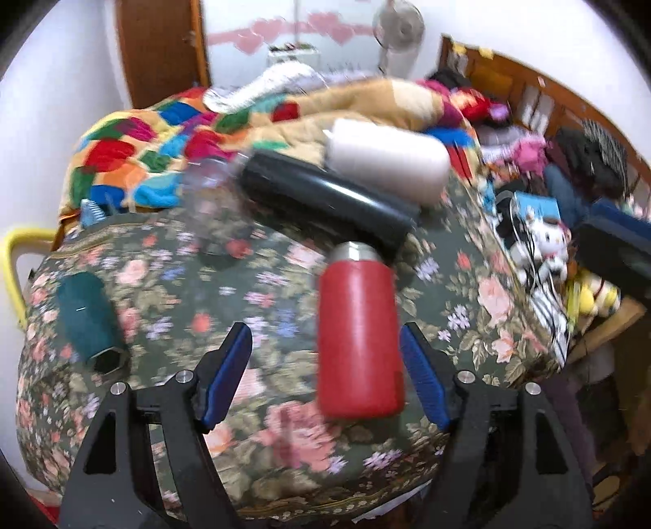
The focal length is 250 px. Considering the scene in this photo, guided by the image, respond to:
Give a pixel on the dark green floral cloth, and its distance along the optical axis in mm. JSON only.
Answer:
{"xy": [171, 301], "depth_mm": 216}

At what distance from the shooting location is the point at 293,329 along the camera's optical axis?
207 mm

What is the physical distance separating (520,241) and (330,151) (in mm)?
491

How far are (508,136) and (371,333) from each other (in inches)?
47.12

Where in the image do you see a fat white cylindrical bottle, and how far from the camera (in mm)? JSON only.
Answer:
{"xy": [386, 163], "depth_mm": 241}

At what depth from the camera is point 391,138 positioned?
0.237 m

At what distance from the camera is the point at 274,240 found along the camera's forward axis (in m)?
0.260

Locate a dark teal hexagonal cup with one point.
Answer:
(88, 322)

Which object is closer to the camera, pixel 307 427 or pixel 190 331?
pixel 307 427

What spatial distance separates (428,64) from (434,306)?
1.919 m

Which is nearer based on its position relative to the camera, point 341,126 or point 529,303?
point 341,126

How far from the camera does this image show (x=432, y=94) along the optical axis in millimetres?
556

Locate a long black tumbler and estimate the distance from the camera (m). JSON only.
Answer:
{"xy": [326, 200], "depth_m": 0.220}

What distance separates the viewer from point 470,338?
20.1cm

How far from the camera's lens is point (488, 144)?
0.808 metres

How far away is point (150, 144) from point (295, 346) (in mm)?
760

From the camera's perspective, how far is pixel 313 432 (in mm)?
159

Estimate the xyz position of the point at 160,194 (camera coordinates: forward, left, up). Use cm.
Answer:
(44.3, 36.0, 14.8)

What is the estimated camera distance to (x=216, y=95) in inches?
29.04

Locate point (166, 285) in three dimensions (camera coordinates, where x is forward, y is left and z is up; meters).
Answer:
(0.226, 0.169, -0.024)

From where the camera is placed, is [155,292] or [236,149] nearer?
[155,292]
